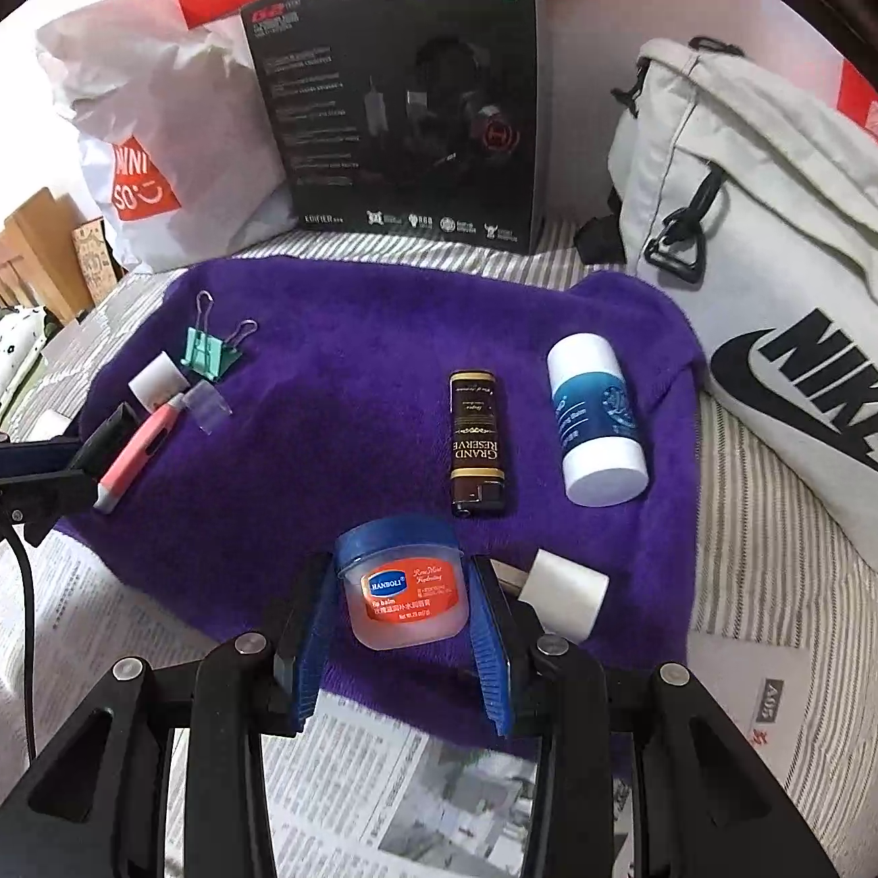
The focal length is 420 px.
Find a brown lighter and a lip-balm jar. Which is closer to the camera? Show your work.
Brown lighter: pixel (476, 441), depth ≈ 18.4 cm
Lip-balm jar: pixel (404, 588), depth ≈ 10.4 cm
Compare the depths: 10.4 < 18.4
Closer to the camera: lip-balm jar
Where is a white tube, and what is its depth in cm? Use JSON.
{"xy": [593, 420], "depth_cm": 15.5}
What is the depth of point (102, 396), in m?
0.215
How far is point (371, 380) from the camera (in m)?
0.224
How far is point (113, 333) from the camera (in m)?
0.311
